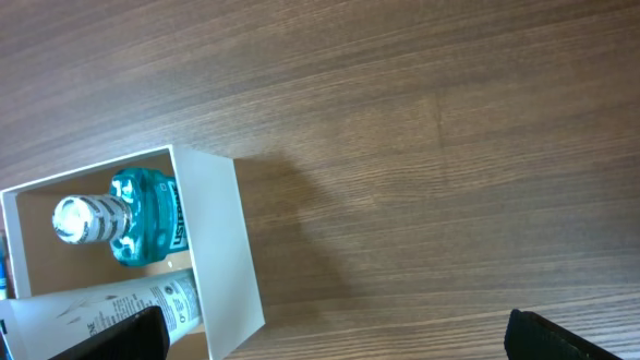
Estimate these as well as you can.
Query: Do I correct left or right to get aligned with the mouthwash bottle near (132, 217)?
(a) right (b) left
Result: b
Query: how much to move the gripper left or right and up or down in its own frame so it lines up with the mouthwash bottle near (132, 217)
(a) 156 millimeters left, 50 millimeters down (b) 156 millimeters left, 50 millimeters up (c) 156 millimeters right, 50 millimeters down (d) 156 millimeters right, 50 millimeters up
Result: a
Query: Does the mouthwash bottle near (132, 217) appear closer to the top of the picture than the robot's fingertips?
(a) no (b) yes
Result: b
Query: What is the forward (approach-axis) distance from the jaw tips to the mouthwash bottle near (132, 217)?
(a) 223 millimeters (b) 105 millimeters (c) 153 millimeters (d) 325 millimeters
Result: c
